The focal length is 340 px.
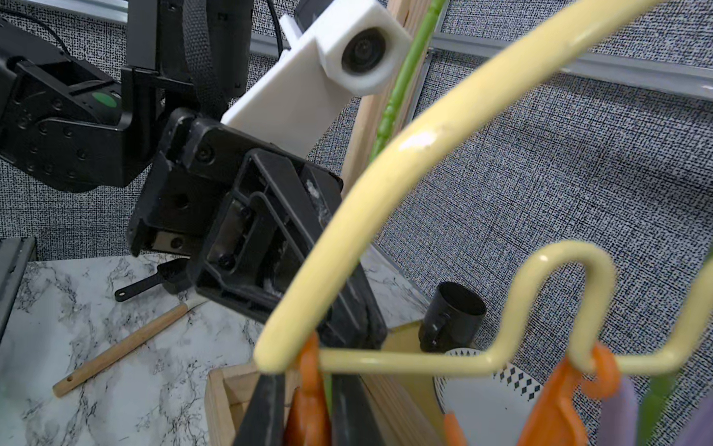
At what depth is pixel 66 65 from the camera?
0.191 m

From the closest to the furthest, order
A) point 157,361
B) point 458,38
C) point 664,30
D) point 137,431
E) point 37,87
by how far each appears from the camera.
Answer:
point 37,87, point 137,431, point 157,361, point 664,30, point 458,38

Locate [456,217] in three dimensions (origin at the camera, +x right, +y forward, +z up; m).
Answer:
(0.207, 0.778, 0.015)

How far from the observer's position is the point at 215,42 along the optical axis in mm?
172

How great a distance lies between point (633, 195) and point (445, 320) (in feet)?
1.018

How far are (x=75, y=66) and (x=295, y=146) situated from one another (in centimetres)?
16.9

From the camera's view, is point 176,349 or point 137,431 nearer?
point 137,431

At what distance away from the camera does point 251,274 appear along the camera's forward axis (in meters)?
0.149

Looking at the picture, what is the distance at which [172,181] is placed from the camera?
0.426ft

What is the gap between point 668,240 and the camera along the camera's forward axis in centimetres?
52.2

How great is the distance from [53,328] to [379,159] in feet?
1.896

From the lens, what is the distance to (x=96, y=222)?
0.590m

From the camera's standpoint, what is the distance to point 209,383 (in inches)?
15.57

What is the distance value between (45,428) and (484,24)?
89.2 cm

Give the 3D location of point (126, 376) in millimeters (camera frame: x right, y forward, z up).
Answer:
(-295, 414, -183)

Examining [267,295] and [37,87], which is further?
[37,87]

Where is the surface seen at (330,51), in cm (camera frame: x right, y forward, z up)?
(-1.1, 12.7, 6.2)

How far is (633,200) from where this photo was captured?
21.49 inches

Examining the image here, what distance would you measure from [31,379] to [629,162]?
0.828 meters

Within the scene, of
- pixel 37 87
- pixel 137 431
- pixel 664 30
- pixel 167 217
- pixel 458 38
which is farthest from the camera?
pixel 458 38

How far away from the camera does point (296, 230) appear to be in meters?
0.134

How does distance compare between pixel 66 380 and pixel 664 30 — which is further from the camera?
pixel 664 30

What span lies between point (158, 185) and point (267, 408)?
96 mm
